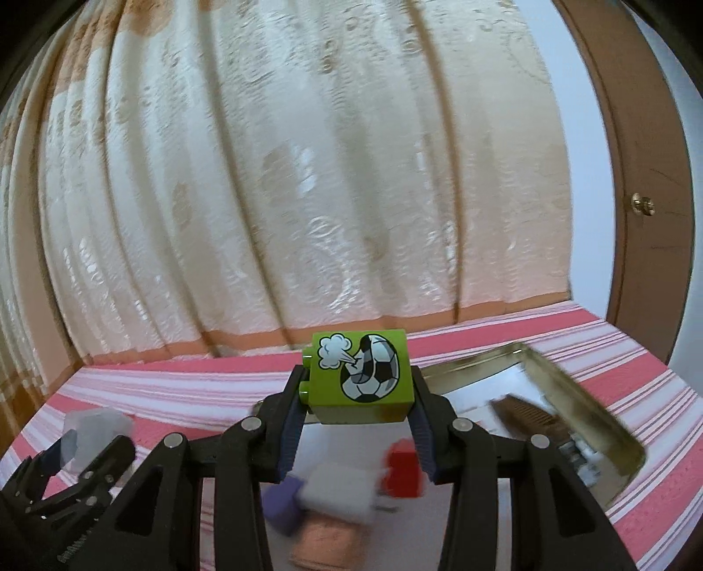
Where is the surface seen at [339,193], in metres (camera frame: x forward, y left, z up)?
(0.330, 0.020, 0.142)

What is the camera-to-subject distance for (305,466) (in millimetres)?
204

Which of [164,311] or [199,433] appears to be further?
[164,311]

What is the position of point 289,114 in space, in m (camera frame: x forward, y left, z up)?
(0.282, 0.085, 0.244)

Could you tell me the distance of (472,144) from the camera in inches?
11.35

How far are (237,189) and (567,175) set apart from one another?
51.9cm

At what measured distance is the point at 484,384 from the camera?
0.26 m

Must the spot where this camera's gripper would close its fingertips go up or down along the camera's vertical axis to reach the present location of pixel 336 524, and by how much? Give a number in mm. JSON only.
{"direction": "down", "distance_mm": 109}

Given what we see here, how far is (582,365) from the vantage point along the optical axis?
0.25 m

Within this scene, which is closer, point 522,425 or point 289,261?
point 522,425

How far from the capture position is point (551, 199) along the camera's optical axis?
325mm

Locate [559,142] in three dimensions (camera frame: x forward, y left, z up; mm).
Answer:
(279, -326, 257)

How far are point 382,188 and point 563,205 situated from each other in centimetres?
30.9

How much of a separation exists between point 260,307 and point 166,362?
24.7 cm

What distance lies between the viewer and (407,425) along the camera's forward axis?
0.24 meters

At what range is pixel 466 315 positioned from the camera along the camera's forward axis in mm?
410

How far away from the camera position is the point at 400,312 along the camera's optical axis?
0.41 metres

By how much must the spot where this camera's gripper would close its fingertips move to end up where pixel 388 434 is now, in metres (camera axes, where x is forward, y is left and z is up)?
(0.100, -0.031, -0.086)

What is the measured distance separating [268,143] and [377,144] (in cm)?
14.6

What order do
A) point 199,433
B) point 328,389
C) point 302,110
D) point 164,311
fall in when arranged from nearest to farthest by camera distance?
point 328,389
point 199,433
point 302,110
point 164,311

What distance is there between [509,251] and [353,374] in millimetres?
381

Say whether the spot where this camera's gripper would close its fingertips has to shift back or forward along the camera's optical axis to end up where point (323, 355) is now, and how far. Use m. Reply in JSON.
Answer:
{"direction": "back", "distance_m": 0.028}

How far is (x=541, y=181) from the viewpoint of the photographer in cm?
31.4

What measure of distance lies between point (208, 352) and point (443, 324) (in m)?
0.41

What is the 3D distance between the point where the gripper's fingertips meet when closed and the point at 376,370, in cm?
3.5

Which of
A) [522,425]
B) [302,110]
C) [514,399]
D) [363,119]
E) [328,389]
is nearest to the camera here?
[328,389]
